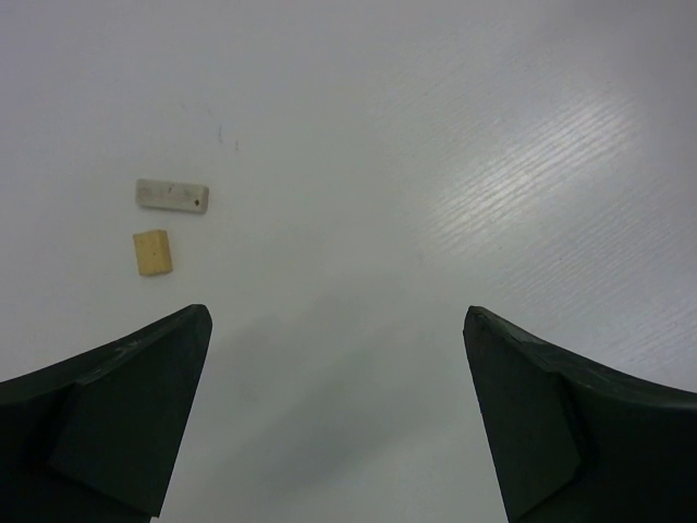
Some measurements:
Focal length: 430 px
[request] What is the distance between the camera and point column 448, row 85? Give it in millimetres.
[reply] approx. 297 millimetres
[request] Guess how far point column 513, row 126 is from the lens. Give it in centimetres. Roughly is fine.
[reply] approx. 29 centimetres
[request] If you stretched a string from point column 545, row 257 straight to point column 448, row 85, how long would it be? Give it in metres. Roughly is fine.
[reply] approx. 0.14 metres
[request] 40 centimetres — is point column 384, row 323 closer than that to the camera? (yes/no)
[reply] yes
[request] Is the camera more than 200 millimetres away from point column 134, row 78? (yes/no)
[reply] yes
